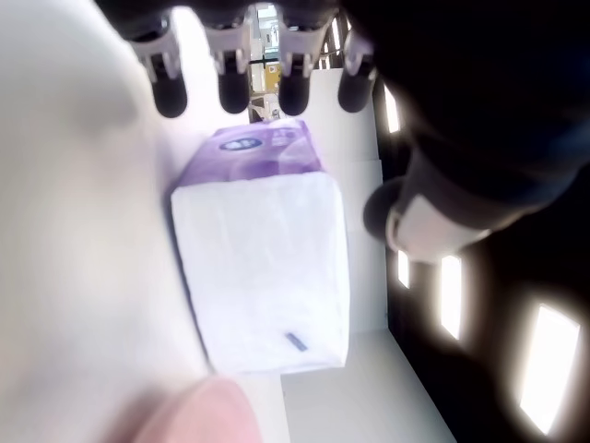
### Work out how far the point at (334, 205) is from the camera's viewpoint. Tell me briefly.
From where the picture was taken, the point at (334, 205) is about 15.0 centimetres away.

